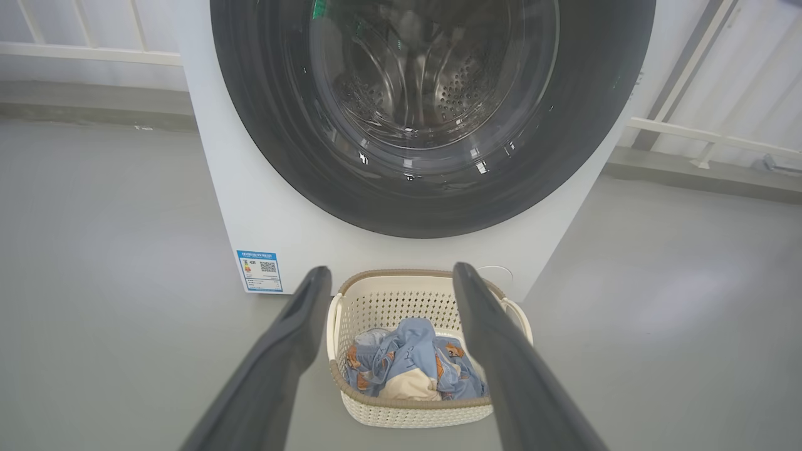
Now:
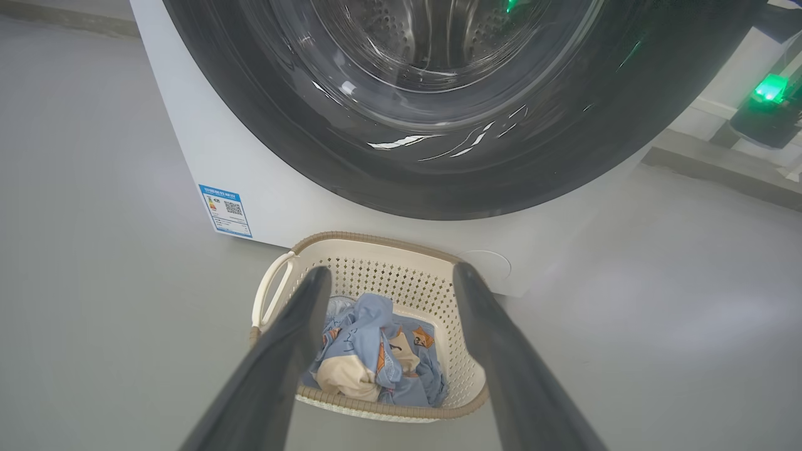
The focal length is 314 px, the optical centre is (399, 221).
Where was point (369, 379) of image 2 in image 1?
[433, 387]
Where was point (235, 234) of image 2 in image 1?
[266, 291]
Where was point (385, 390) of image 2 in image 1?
[445, 394]
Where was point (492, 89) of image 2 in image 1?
[485, 141]
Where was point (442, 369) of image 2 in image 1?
[478, 373]
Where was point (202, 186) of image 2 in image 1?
[239, 252]
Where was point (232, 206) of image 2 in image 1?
[267, 265]
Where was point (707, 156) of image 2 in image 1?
[633, 160]
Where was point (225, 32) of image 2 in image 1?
[286, 123]
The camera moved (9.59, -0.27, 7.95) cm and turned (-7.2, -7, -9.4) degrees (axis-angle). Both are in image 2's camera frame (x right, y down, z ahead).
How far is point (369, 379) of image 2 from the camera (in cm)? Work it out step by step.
Same point in image 1: (433, 387)
Lens distortion: small
With the camera's turn undone = (433, 387) rotated by (7.2, 7, 9.4) degrees = (446, 348)
Parallax in x = 446 - 369 = 77 px
Pixels from centre = 446 - 399 = 47 px
Depth = (focal length · move right - pixels from centre · move ahead) / parallax = (314 · 9.59 - 47 · 7.95) / 77 = (3011.26 - 373.65) / 77 = 2637.61 / 77 = 34.3 cm
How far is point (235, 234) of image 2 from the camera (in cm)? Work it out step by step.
Same point in image 1: (266, 291)
Lens distortion: small
With the camera's turn undone = (266, 291) rotated by (7.2, 7, 9.4) degrees = (305, 230)
Parallax in x = 305 - 235 = 70 px
Pixels from centre = 305 - 399 = -94 px
Depth = (focal length · move right - pixels from centre · move ahead) / parallax = (314 · 9.59 - (-94) · 7.95) / 70 = (3011.26 - (-747.3)) / 70 = 3758.56 / 70 = 53.7 cm
